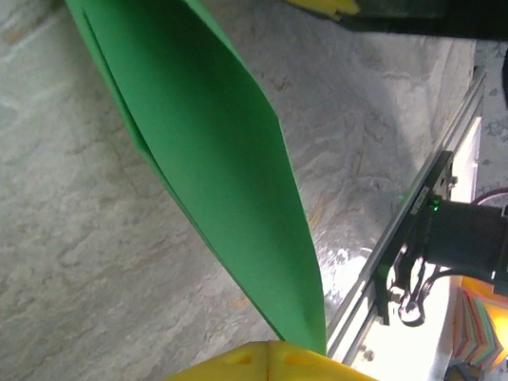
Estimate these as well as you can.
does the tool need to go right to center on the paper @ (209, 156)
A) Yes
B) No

B)

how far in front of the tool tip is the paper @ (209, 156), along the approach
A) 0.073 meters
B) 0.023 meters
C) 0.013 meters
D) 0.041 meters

B)

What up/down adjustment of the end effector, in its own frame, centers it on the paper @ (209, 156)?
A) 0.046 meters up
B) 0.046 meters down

A)

